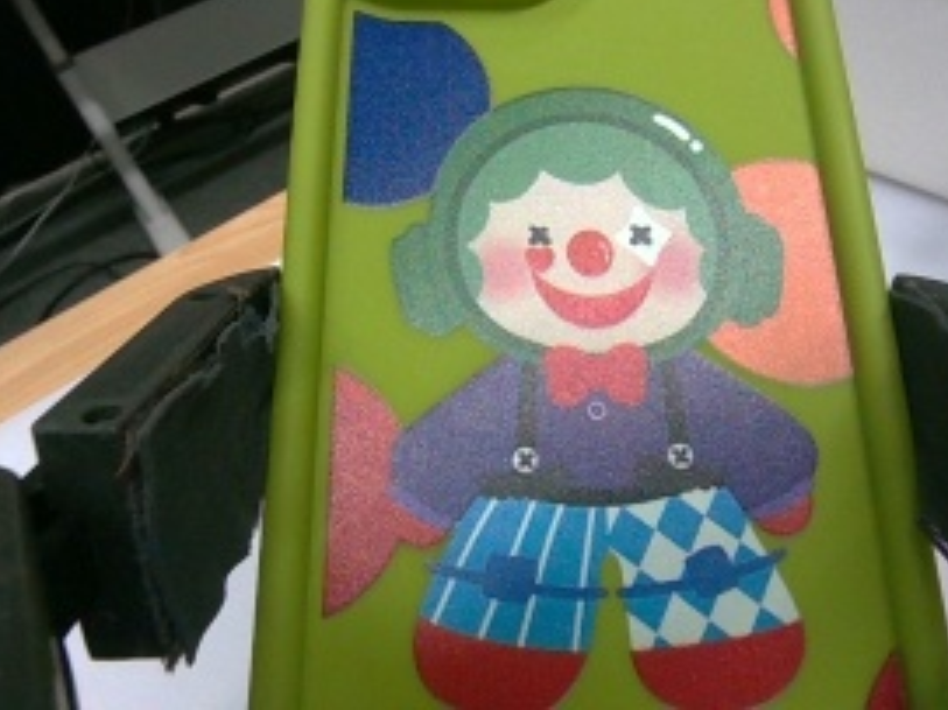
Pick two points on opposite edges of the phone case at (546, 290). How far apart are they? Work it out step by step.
Actual span ≈ 6.8 cm
Endpoints: (285, 290), (883, 290)
Span in the image = 883 − 285 = 598 px
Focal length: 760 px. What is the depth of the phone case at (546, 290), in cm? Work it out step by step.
Depth = focal length × actual span / span in the image = 760 × 6.8 / 598 = 8.6 cm
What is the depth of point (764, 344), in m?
0.086
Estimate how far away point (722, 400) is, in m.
0.084
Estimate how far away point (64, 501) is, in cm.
6.0
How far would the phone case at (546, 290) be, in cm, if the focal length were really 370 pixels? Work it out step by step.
Depth = focal length × actual span / span in the image = 370 × 6.8 / 598 = 4.2 cm
